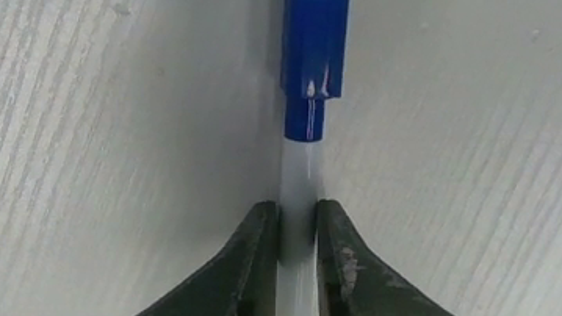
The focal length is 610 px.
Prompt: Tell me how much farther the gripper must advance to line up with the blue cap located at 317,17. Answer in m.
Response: 0.02 m.

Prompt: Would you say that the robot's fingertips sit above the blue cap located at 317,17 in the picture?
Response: No.

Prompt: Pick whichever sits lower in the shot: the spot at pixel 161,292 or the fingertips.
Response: The spot at pixel 161,292.

